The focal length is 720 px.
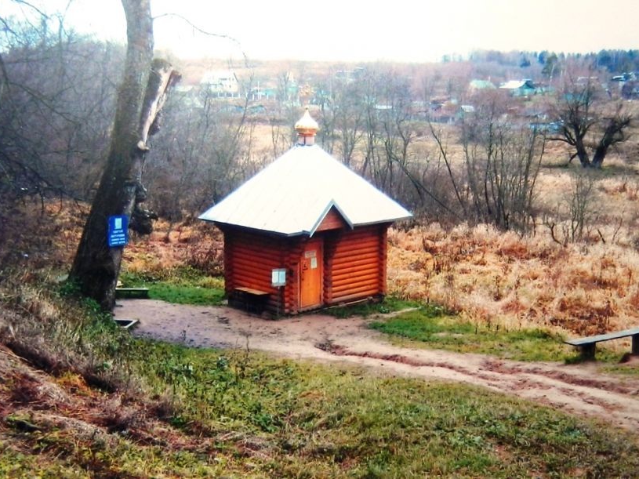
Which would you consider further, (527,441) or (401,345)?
(401,345)

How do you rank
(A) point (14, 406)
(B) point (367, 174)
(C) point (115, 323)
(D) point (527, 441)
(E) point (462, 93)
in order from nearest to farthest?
(A) point (14, 406)
(D) point (527, 441)
(C) point (115, 323)
(B) point (367, 174)
(E) point (462, 93)

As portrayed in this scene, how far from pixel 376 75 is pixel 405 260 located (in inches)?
906

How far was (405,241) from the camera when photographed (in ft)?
87.0

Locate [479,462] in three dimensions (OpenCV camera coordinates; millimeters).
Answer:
(1778, 2484, 7997)

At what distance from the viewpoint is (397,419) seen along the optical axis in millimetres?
9158

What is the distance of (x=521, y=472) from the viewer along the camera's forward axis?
7.83 meters

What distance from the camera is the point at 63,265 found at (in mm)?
17976

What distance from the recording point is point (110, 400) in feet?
25.3

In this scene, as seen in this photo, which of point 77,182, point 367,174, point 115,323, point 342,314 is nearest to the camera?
point 115,323

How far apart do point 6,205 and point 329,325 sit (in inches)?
365

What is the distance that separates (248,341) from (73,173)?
11.4m

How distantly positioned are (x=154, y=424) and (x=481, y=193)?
2807cm

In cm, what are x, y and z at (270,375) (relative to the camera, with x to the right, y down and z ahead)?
(-77, 216, 1149)

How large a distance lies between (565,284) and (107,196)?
12058mm

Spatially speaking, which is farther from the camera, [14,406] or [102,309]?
[102,309]

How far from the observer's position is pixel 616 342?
46.5 feet

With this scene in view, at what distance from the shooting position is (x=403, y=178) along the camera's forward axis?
3588cm

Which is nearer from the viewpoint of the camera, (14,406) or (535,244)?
(14,406)

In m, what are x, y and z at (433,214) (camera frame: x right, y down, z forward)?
(5.22, -1.15, 33.03)

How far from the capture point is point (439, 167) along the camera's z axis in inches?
1388

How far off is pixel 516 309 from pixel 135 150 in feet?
31.2

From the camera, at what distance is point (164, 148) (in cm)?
3530
